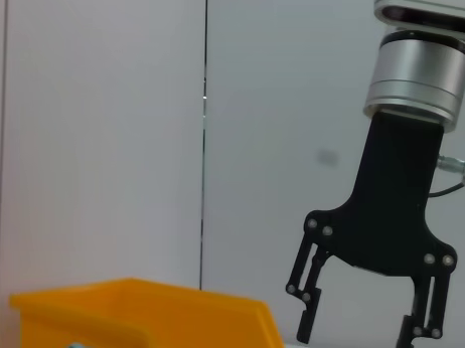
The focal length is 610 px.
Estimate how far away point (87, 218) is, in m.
0.71
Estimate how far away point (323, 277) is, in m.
0.85
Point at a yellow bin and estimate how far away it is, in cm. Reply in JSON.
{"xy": [165, 340], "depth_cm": 58.9}
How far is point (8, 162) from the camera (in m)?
0.61
